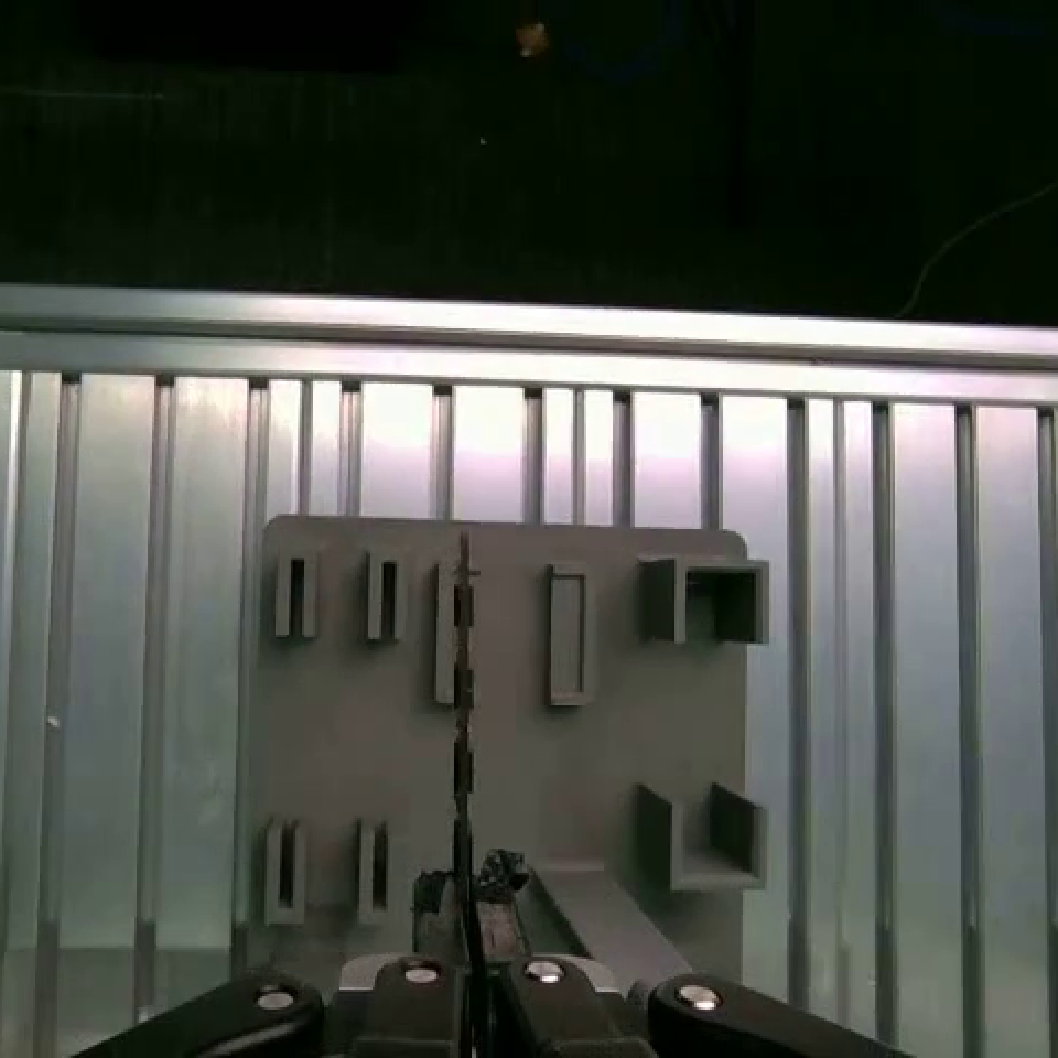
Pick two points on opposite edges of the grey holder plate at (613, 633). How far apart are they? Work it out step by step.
True size ≈ 21.0 cm
Edges: (245, 748), (743, 754)
Size in the image = √((743 − 245)² + (754 − 748)²) = 498 px
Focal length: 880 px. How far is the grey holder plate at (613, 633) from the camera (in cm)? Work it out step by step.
Distance from the camera = focal length × true size / size in the image = 880 × 21.0 / 498 = 37.1 cm
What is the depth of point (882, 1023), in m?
0.375
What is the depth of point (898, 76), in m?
1.228
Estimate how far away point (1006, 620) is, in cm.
38.8
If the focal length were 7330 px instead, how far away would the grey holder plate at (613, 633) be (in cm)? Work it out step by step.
Distance from the camera = focal length × true size / size in the image = 7330 × 21.0 / 498 = 309.1 cm
